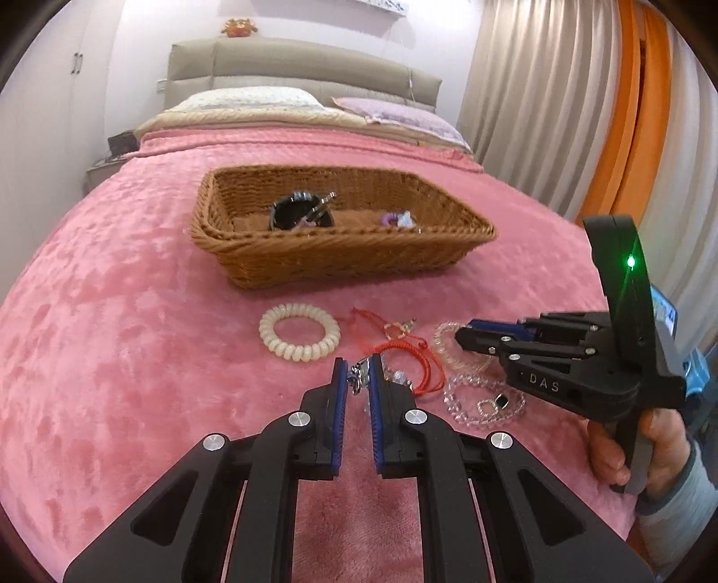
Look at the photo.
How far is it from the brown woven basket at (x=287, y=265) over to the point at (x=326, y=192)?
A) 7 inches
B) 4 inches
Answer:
A)
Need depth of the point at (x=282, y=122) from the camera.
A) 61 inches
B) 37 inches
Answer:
B)
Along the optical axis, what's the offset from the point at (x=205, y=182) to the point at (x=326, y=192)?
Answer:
4 inches
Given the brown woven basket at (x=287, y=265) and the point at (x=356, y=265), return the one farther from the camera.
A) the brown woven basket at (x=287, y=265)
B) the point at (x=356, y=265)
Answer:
B)
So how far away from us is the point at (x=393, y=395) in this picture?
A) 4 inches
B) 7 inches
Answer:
A)
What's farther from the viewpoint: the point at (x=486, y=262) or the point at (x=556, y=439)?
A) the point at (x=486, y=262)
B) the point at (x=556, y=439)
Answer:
A)
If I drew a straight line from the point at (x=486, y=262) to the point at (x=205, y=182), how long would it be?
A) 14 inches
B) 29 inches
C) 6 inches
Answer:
A)
